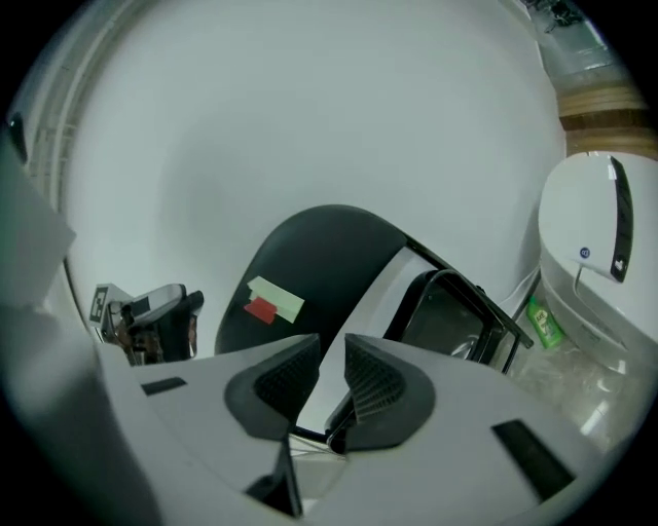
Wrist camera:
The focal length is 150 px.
### Would you say the red tape tag at x=261, y=310 sits under 50 cm away from the camera? Return a boolean.
true

### Any idea how far the point at x=437, y=297 is from the red tape tag at x=261, y=310, in cm? Answer in a sentence.
Measured point to point, the point at x=437, y=297 and the red tape tag at x=261, y=310 are 34.2 cm apart.

### What's the distance from my viewpoint to the point at x=390, y=183, in cm? Answer in a sentence.
From the viewpoint of this photo, the point at x=390, y=183 is 26.7 cm away.

### So how far away from us is the point at x=302, y=134 in this picture, in cm? Answer in a sentence.
Measured from the camera, the point at x=302, y=134 is 23.7 cm away.

